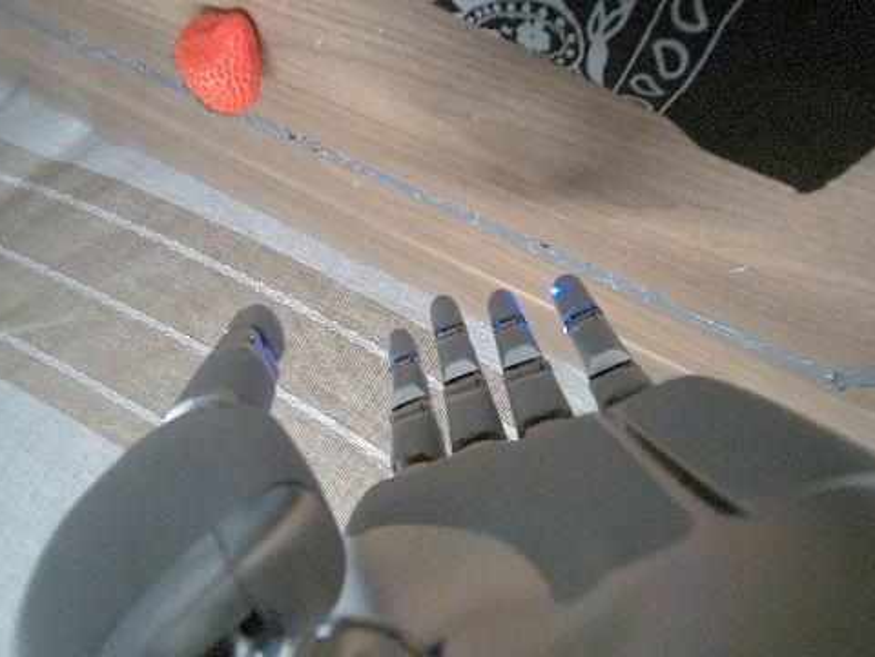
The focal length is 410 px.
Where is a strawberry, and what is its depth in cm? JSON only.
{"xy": [217, 61], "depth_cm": 21.5}
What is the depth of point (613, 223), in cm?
21.4
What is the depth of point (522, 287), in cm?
36.4
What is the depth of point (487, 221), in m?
0.28
